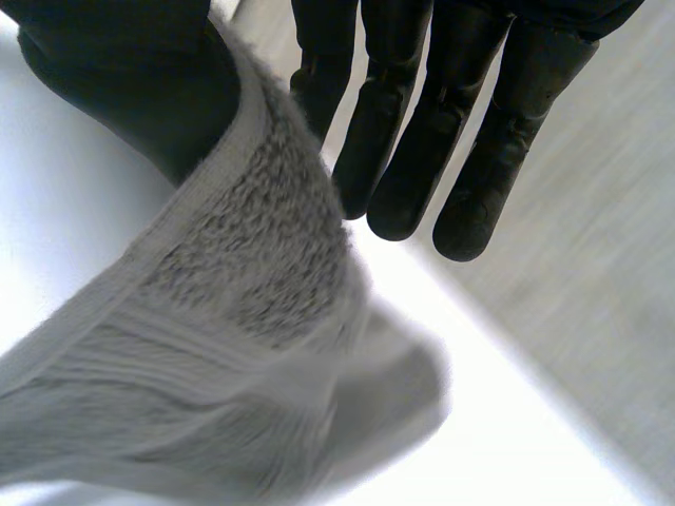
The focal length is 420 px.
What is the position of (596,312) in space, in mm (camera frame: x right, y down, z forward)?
(337, 81, 528)

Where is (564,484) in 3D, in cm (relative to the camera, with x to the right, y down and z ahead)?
(27.0, 27.5, 48.1)

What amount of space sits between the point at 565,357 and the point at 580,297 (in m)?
0.08

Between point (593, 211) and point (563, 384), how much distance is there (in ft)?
0.76

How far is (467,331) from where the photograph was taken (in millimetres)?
616

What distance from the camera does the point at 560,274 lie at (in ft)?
1.80

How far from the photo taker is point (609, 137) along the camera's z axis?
51.4 cm

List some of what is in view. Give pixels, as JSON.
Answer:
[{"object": "towel", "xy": [233, 349]}]

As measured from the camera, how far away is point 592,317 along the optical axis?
20.92 inches

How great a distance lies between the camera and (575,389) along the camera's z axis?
544 mm

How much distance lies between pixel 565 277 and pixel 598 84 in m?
0.25

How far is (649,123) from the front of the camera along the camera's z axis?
0.49 m

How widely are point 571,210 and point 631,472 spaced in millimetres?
336

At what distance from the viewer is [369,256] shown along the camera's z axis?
62.3 centimetres

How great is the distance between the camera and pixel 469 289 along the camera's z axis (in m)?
0.62
